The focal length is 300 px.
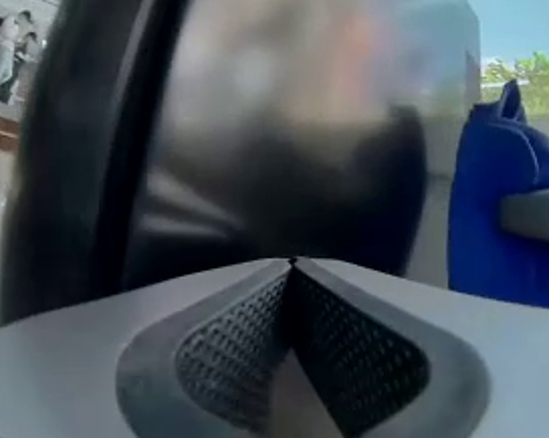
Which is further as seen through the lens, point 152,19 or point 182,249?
point 182,249

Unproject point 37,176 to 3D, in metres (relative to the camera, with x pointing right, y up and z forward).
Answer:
(-0.069, 0.008, 0.078)

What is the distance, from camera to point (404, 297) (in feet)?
0.313

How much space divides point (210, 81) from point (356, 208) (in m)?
0.107

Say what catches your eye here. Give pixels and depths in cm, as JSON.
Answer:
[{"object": "blue cloth", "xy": [485, 241], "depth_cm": 19.8}, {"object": "glossy dark box", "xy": [255, 67], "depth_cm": 10.9}]

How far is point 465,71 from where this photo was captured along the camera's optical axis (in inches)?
9.65

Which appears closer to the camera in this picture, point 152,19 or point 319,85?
point 152,19

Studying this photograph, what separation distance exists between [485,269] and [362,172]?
0.126 metres

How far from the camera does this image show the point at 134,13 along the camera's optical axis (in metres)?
0.077

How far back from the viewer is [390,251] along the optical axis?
0.202 metres

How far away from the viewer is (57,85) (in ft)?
0.238

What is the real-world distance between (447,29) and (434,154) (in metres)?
0.120

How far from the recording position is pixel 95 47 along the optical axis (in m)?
0.074

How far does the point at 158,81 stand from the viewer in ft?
0.289

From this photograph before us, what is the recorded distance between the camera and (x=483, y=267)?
0.660 feet

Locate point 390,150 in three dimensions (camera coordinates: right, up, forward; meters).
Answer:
(0.073, 0.040, 0.181)

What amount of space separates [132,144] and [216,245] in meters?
0.049

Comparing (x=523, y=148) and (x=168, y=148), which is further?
(x=523, y=148)
